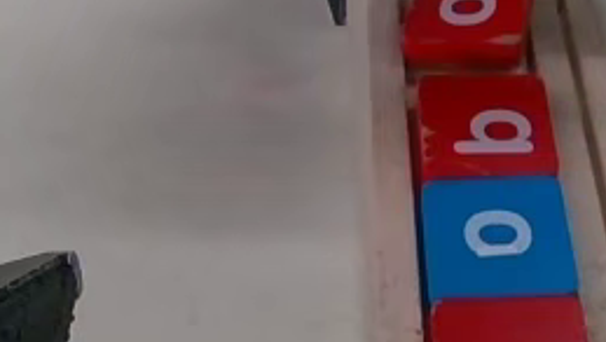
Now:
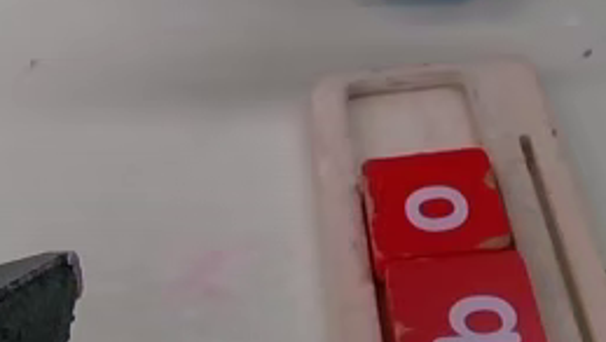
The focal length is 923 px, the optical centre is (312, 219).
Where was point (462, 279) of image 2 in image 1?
[485, 95]
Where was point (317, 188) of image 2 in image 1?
[362, 15]
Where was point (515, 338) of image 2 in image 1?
[528, 146]
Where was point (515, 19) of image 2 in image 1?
out of view
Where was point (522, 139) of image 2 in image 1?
out of view
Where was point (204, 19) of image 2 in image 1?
out of view
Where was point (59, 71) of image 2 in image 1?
out of view
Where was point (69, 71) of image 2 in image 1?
out of view
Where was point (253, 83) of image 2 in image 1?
out of view
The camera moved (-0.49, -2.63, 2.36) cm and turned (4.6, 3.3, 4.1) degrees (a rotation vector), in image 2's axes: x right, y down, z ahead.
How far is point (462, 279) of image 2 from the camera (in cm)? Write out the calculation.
In image 1: (485, 95)
Lens distortion: small
Corrected for the turn = (485, 95) rotated by (-4.6, -3.3, -4.1) degrees = (423, 161)
Disparity in y = 161 - 279 = -118 px
Pixels from centre = 161 - 219 = -58 px
Depth = (focal length × move down - pixels from centre × move ahead) / disparity = (923 × (-2.63) - (-58) × 2.36) / (-118) = (-2427.49 - (-136.88)) / (-118) = -2290.61 / (-118) = 19.4 cm
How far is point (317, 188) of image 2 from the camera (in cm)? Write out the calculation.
In image 1: (362, 15)
Lens distortion: small
Corrected for the turn = (362, 15) rotated by (-4.6, -3.3, -4.1) degrees = (297, 91)
Disparity in y = 91 - 188 = -97 px
Pixels from centre = 91 - 219 = -128 px
Depth = (focal length × move down - pixels from centre × move ahead) / disparity = (923 × (-2.63) - (-128) × 2.36) / (-97) = (-2427.49 - (-302.08)) / (-97) = -2125.41 / (-97) = 21.9 cm
